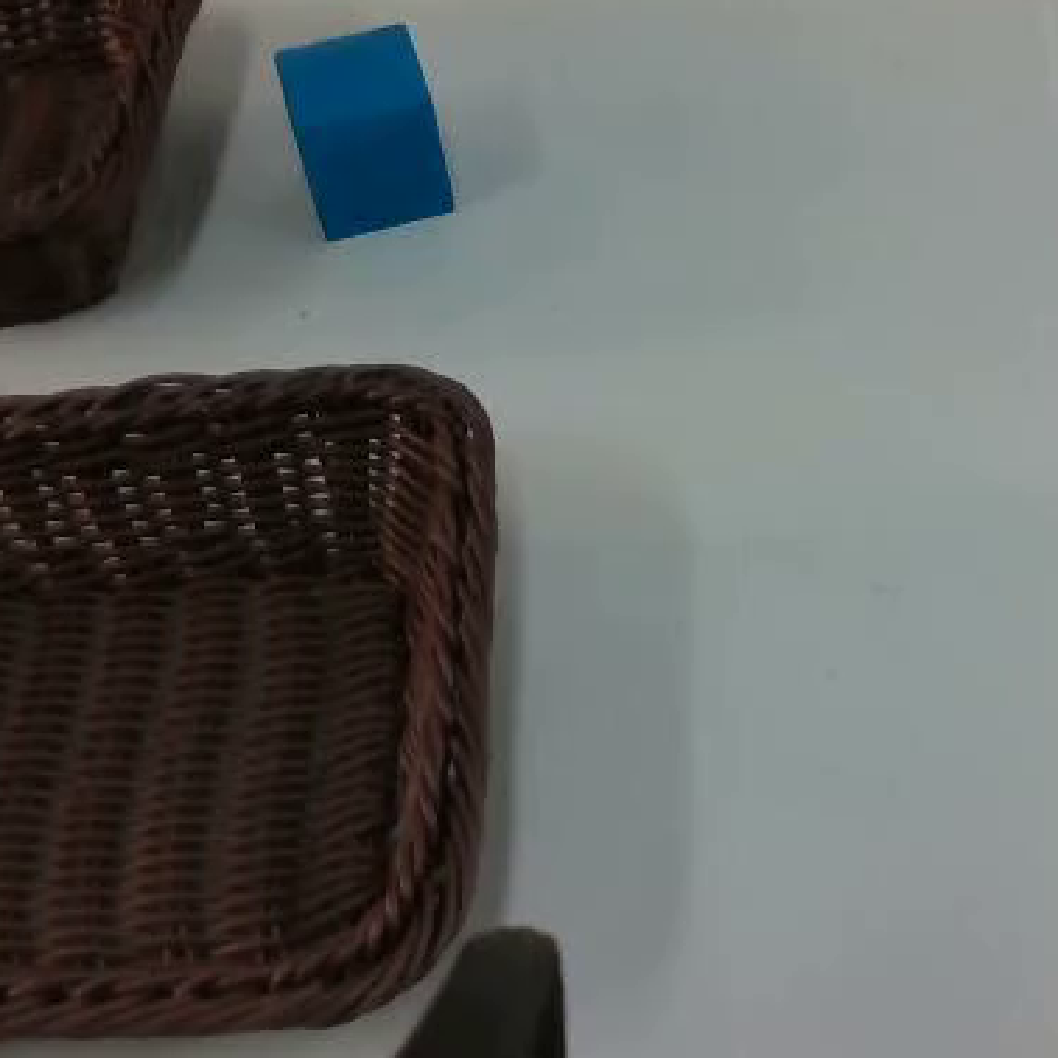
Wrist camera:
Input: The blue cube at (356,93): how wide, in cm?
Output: 4.9 cm
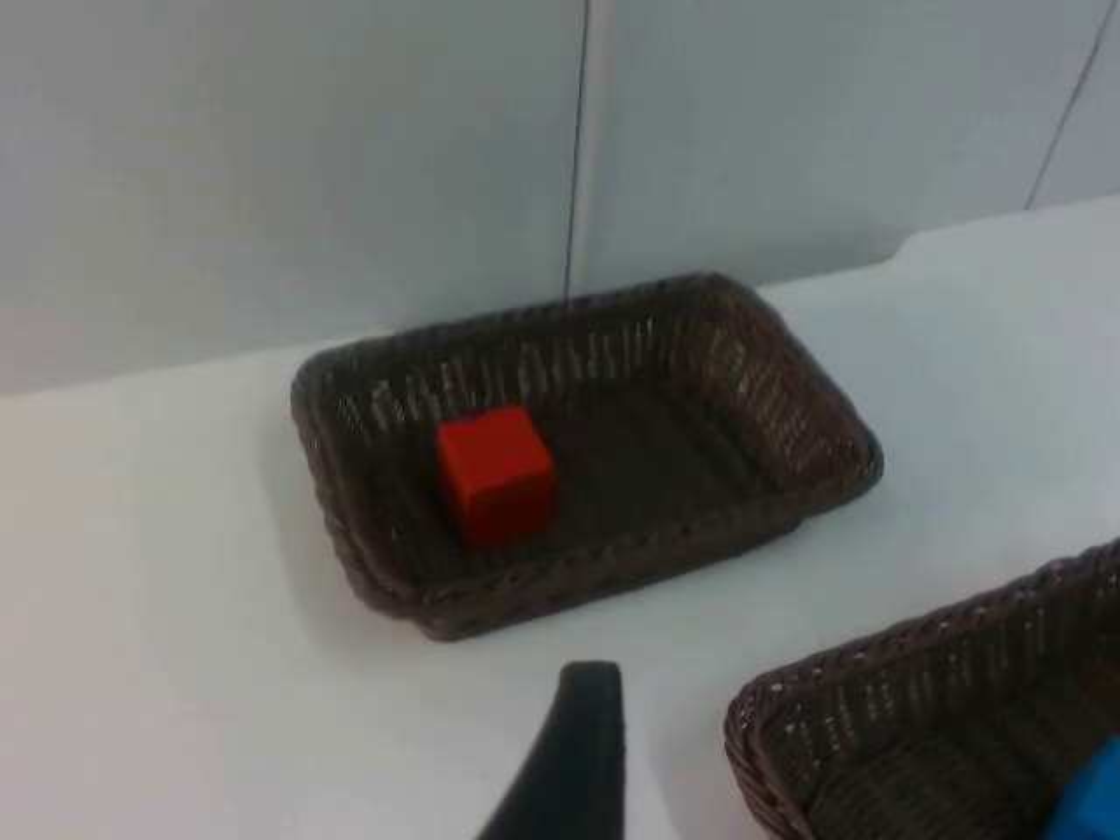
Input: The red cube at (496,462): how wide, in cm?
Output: 6.0 cm
